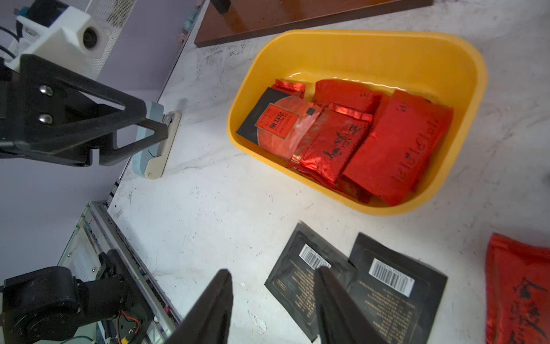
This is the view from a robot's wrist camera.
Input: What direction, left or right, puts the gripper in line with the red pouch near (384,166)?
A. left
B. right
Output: B. right
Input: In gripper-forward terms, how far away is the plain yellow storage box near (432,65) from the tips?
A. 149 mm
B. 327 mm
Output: A. 149 mm
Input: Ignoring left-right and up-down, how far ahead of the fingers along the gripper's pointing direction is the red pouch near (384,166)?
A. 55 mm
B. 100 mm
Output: B. 100 mm
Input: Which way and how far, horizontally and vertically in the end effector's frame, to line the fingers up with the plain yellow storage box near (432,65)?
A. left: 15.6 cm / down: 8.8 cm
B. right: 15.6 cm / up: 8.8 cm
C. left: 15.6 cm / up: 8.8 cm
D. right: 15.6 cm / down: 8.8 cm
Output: B. right: 15.6 cm / up: 8.8 cm
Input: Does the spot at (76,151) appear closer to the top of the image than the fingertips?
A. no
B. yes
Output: B. yes
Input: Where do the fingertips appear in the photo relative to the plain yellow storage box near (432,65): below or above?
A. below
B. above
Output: A. below
